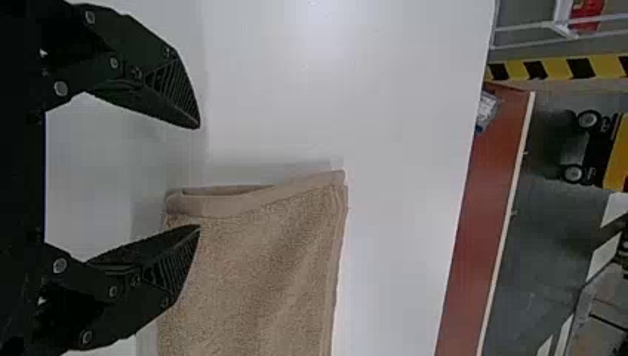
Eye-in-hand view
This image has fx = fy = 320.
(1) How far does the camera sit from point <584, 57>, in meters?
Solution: 1.49 m
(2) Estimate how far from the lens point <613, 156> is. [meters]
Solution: 2.93 m
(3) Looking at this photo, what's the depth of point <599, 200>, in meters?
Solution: 4.64 m
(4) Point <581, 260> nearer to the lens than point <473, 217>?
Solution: no
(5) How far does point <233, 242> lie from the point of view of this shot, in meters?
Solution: 0.24 m
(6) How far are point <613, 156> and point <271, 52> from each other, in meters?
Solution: 3.88 m
